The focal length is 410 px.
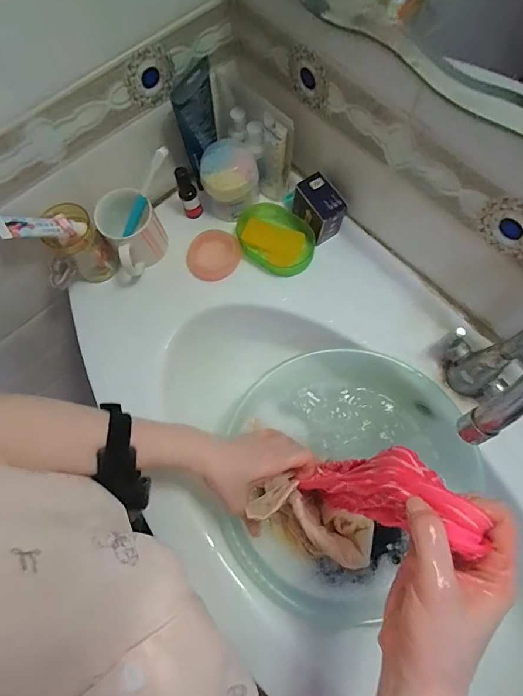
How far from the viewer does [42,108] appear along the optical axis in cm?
45.7

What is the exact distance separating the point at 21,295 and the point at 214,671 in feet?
1.821

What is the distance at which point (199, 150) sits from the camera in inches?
23.51

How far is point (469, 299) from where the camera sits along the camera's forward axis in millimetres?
529

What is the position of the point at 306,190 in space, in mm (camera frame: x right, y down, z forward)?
(62, -220, 569)

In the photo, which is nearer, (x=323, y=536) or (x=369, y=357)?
(x=323, y=536)

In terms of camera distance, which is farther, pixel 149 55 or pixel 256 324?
pixel 256 324

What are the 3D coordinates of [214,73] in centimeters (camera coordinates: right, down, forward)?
(-6.4, -37.3, 55.9)

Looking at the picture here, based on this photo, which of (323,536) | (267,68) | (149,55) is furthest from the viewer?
(267,68)

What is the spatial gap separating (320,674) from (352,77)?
663mm

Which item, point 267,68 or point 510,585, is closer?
point 510,585

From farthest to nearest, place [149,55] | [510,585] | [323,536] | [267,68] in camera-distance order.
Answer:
[267,68]
[149,55]
[323,536]
[510,585]

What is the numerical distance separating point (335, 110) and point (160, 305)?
0.347 m

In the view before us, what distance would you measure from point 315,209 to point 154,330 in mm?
292

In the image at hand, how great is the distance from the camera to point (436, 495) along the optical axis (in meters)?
0.274

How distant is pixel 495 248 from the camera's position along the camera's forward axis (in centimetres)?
44.3

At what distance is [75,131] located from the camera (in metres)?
0.503

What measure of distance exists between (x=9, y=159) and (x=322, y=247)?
41.1 centimetres

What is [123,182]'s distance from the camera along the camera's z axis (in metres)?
0.575

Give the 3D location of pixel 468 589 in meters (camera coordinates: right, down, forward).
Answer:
(0.130, 0.152, 0.251)

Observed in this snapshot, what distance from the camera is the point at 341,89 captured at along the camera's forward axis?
1.531 ft

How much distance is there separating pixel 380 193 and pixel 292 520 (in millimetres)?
425

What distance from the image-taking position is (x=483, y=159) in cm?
38.2
